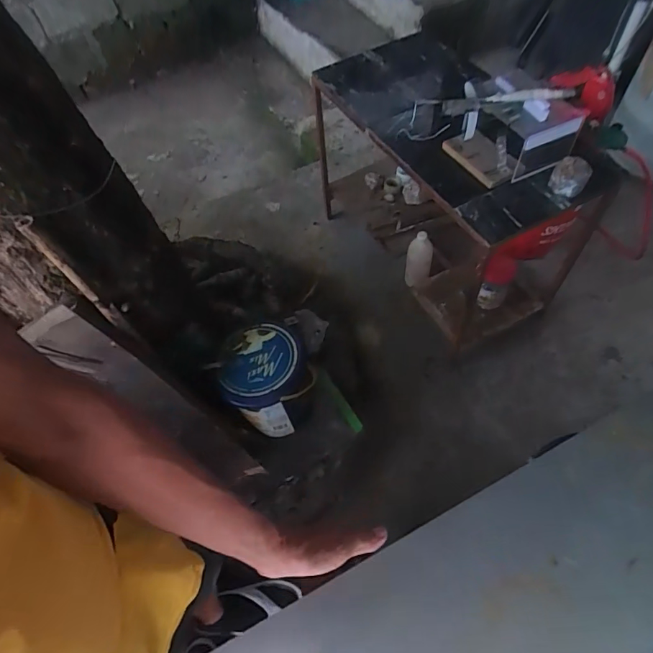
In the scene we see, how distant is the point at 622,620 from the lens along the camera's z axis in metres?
0.457

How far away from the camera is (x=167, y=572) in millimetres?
438

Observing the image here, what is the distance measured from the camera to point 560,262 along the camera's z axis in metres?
1.599

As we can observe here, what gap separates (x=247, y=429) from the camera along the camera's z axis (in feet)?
3.894

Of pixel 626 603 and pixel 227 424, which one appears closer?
pixel 626 603

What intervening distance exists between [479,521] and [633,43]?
2.265m

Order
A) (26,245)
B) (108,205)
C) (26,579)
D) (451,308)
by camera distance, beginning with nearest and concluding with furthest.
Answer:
(26,579) < (26,245) < (108,205) < (451,308)

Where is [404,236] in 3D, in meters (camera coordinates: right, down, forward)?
(0.294, -0.337, 1.713)

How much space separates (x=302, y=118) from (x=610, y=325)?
6.687 ft

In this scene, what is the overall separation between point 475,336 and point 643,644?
40.67 inches

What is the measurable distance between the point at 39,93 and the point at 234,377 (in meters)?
0.652

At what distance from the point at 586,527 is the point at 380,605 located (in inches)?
9.49

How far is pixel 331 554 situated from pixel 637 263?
1.716 meters

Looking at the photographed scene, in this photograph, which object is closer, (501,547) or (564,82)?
(501,547)

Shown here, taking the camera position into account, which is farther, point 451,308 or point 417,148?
point 451,308

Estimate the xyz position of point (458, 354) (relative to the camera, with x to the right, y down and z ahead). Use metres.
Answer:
(0.428, 0.092, 1.474)

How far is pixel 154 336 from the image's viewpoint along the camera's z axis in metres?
0.995

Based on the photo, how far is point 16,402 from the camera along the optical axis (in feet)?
0.942

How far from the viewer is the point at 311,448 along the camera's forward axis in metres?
1.213

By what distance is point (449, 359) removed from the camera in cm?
148.0

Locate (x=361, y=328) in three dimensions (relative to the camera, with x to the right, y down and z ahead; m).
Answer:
(0.121, 0.006, 1.576)

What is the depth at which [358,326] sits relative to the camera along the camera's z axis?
5.179 ft

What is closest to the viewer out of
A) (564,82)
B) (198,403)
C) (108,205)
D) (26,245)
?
(26,245)
